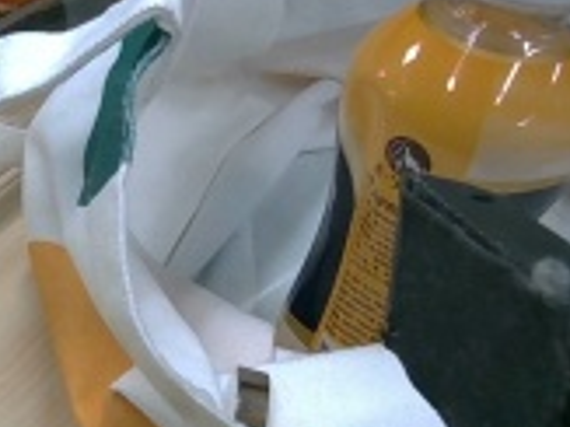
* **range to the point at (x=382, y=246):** 0.212 meters
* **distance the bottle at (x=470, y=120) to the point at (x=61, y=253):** 0.121 meters
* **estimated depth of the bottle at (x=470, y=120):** 0.182 meters
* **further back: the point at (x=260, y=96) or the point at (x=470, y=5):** the point at (x=260, y=96)
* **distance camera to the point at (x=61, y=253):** 0.226 meters
